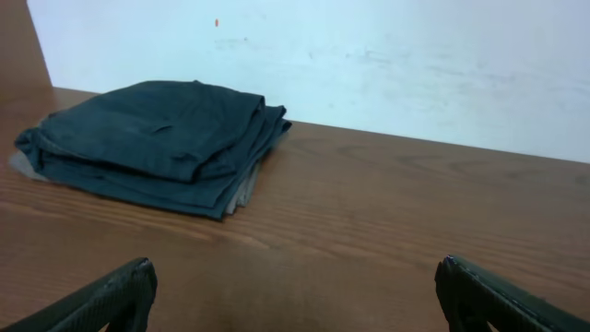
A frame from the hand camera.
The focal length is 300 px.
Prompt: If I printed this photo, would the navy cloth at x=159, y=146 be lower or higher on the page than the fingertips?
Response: Higher.

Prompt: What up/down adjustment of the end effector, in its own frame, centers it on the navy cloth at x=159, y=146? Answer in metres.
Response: 0.061 metres down.

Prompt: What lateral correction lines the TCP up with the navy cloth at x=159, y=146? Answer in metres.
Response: 0.163 metres left.

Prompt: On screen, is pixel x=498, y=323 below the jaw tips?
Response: Yes.

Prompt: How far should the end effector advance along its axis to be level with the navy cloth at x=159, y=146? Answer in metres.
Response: 0.256 metres.

